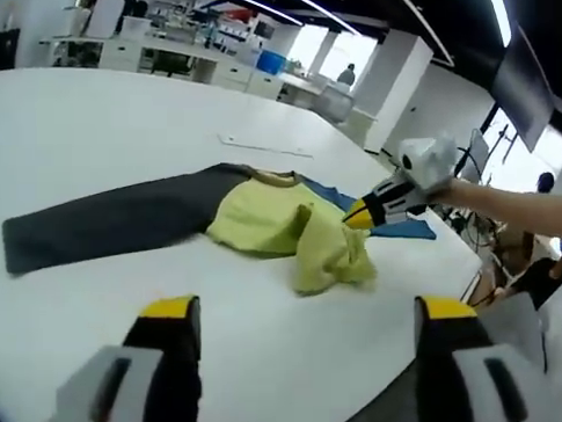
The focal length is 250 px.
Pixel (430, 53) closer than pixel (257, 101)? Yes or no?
no
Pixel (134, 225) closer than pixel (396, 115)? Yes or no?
yes
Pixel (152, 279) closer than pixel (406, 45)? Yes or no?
yes
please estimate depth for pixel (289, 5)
The distance between the camera and pixel (289, 5) comes out to 490 cm.
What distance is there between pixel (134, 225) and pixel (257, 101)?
Going straight from pixel (134, 225) to pixel (257, 101) covers 93 cm.
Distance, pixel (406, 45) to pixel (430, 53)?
The straight-line distance between pixel (406, 45) and pixel (430, 53) is 68 cm.
